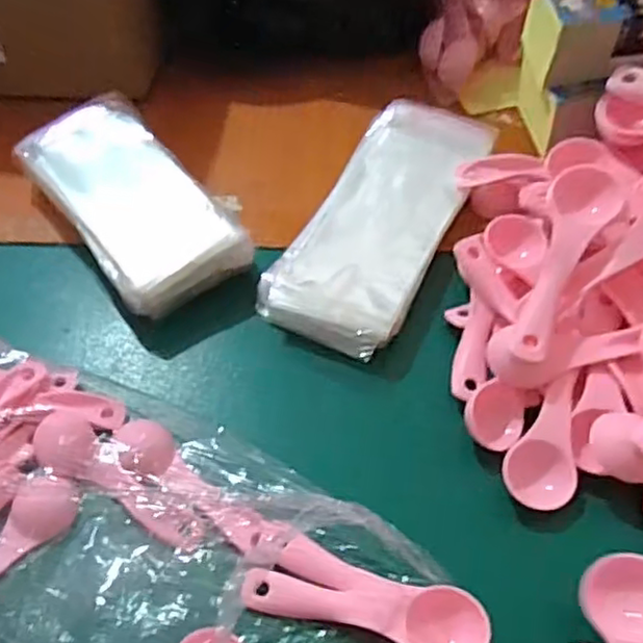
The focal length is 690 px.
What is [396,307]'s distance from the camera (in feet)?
1.37

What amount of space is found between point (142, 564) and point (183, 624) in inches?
1.52

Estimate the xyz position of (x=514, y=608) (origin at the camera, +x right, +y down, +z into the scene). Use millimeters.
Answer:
(92, 138, 331)

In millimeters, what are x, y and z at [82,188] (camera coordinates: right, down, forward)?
(-158, -88, 451)

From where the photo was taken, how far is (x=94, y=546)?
338mm

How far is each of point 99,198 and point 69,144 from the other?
6.4cm

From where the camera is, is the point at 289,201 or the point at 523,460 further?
the point at 289,201

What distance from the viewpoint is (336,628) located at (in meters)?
0.32

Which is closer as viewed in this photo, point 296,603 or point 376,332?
point 296,603

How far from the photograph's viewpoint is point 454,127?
0.50 m

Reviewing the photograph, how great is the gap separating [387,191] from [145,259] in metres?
0.17

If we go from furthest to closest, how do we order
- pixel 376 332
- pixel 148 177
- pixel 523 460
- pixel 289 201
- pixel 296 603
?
pixel 289 201 > pixel 148 177 > pixel 376 332 > pixel 523 460 > pixel 296 603

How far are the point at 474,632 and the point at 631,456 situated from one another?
0.380ft

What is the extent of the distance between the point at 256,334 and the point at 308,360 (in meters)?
0.04

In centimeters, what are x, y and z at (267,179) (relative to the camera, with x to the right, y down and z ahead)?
(-4.1, -10.3, 51.6)

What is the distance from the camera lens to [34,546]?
0.34m

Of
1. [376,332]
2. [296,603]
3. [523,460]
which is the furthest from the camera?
[376,332]

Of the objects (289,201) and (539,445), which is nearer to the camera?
(539,445)

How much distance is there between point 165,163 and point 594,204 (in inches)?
10.25

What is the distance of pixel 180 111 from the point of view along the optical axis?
56.0 centimetres

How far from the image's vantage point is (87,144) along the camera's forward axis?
1.568ft

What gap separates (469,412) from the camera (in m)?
0.38

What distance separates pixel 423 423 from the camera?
391 millimetres
